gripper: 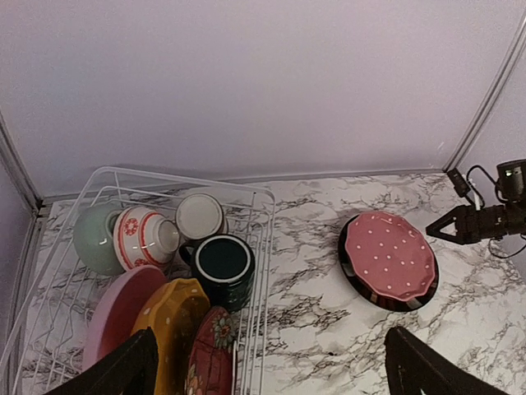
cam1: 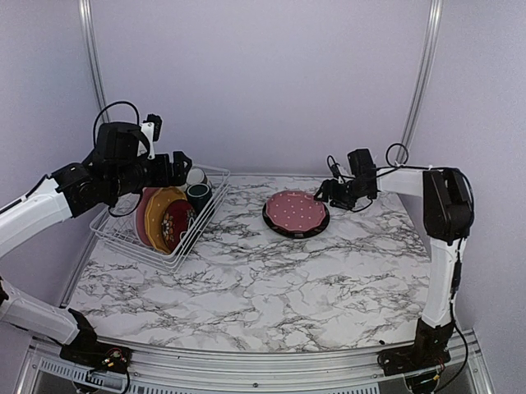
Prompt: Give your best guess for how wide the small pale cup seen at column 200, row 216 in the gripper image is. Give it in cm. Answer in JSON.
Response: {"estimate_cm": 6.5}

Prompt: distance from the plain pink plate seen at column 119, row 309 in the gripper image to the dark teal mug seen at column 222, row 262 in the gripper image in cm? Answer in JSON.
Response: {"estimate_cm": 15.6}

